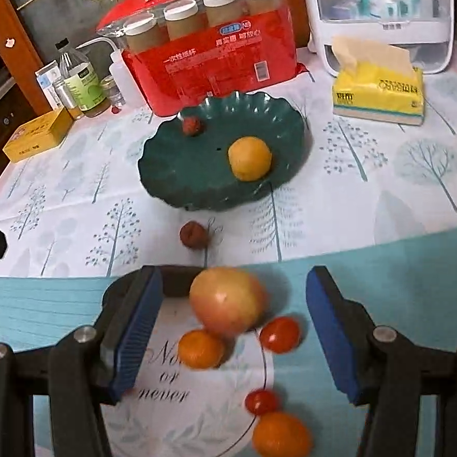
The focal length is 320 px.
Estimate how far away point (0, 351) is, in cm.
6.1
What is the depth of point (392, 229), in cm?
30.1
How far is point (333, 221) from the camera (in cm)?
33.0
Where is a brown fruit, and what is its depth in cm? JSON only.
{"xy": [193, 234], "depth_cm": 33.6}
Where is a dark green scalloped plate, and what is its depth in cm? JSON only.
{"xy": [185, 171], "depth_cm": 44.4}
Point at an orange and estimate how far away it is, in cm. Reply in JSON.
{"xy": [282, 439], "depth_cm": 17.0}
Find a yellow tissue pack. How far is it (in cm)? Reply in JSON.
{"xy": [377, 84], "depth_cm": 38.5}
